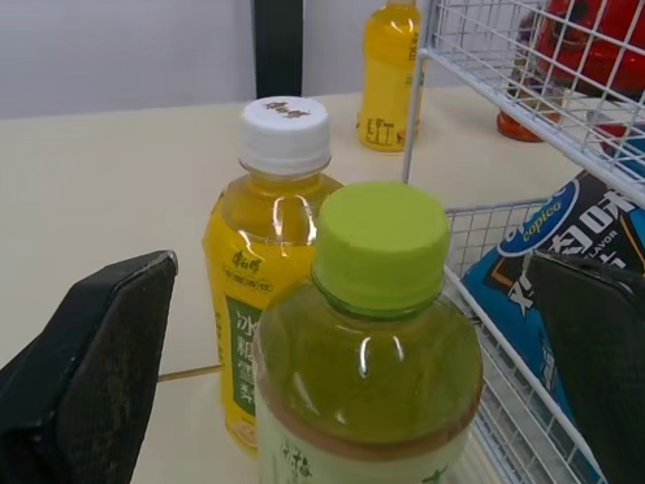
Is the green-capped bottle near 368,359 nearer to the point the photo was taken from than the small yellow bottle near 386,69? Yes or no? Yes
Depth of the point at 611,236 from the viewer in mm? 214 millimeters
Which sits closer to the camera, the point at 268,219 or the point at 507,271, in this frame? The point at 268,219
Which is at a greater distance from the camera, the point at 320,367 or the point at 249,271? The point at 249,271
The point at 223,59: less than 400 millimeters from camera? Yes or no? No
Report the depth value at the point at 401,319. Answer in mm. 116 millimeters
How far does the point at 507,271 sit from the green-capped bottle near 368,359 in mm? 163 millimeters
